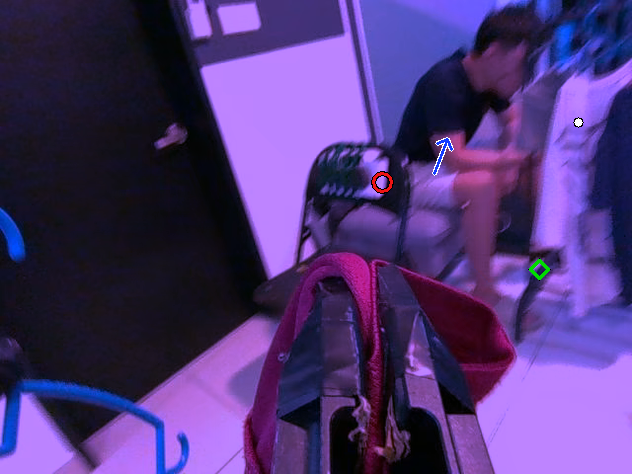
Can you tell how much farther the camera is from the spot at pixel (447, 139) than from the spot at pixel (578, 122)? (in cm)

40.2 centimetres

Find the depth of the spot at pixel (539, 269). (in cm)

105.1 centimetres

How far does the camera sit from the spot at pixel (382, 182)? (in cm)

110.7 centimetres

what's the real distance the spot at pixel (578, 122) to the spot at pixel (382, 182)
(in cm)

48.9 centimetres

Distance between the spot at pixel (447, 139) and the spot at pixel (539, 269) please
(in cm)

53.9 centimetres

